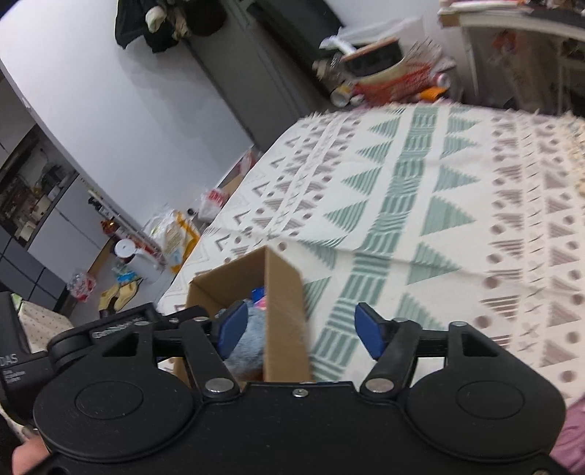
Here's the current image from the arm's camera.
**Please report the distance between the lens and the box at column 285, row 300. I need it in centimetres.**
~32.1 cm

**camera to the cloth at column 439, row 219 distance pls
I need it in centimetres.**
~34.4 cm

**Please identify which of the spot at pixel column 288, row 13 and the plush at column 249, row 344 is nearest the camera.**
the plush at column 249, row 344

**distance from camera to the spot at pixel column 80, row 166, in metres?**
~0.969 m

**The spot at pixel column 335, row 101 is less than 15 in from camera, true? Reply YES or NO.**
NO

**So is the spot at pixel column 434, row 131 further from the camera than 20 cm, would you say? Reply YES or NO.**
YES

